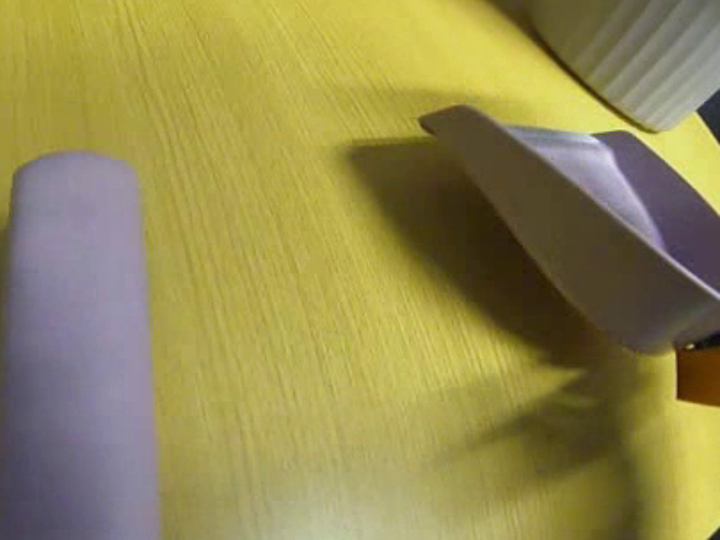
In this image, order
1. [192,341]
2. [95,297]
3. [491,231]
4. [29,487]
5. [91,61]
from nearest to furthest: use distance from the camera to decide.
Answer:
[29,487]
[95,297]
[192,341]
[91,61]
[491,231]

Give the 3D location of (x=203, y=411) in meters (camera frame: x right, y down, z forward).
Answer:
(-0.046, 0.049, 0.165)

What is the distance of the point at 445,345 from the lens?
222mm

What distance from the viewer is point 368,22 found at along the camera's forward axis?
1.067ft

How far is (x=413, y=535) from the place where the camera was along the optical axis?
0.591ft

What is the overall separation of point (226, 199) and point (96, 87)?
0.263ft

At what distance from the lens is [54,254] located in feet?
0.355

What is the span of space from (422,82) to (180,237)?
0.621 ft

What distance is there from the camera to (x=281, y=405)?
17.9 centimetres

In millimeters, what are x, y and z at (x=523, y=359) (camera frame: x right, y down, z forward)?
(74, 40, 240)

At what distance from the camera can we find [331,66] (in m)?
0.281

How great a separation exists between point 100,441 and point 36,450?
1.2 centimetres

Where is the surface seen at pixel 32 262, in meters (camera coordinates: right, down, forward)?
(-0.069, -0.002, 0.106)

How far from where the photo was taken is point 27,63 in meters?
0.201

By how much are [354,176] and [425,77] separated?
0.115 metres

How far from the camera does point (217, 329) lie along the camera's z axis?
7.10 inches

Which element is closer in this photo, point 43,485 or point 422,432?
point 43,485

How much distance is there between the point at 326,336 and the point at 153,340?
0.061 m

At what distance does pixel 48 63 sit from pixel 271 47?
0.112m

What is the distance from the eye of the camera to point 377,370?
202 millimetres

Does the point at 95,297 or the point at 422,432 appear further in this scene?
the point at 422,432

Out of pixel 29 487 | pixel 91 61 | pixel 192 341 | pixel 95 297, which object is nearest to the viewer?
pixel 29 487
